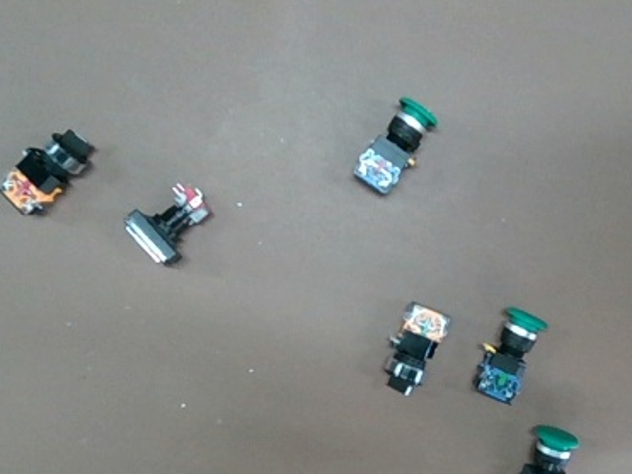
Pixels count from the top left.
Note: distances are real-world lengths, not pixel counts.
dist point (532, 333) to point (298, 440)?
22.6 cm
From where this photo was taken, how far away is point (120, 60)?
58.9 cm
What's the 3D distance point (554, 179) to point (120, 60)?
39.0 cm
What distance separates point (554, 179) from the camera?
57.1 cm
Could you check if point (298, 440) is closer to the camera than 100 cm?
yes
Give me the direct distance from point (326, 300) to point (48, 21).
33.6 cm
